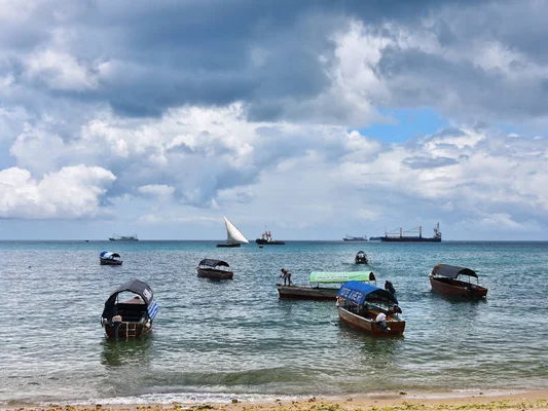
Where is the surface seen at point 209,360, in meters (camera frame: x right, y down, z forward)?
(-3.59, 8.61, 26.67)

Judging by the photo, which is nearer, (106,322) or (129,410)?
(129,410)

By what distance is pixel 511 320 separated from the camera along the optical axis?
130ft

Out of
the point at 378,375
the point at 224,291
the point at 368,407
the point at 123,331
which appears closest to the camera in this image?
the point at 368,407

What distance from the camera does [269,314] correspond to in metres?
41.8

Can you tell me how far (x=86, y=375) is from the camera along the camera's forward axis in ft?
79.0

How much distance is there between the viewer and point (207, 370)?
974 inches

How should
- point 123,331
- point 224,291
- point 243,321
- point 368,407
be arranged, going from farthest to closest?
1. point 224,291
2. point 243,321
3. point 123,331
4. point 368,407

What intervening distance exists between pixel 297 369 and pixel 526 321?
24.0m

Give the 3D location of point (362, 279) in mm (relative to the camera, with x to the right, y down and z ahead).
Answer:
(8987, 7597, 48562)

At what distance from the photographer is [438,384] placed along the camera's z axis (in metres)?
22.0

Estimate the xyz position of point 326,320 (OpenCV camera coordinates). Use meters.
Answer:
(4.33, 9.48, 39.47)

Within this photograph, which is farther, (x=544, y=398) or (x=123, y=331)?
(x=123, y=331)

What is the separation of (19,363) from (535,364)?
91.7ft

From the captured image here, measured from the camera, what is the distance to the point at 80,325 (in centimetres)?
3686

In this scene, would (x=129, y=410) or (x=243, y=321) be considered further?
(x=243, y=321)

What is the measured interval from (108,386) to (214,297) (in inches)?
1248

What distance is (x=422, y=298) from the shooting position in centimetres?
5286

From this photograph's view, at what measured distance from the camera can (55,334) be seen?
33651mm

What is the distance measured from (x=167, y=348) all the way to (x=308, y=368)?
379 inches

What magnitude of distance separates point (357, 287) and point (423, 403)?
18.7 meters

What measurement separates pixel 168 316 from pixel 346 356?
1885 cm

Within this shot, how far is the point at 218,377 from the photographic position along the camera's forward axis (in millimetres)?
23552
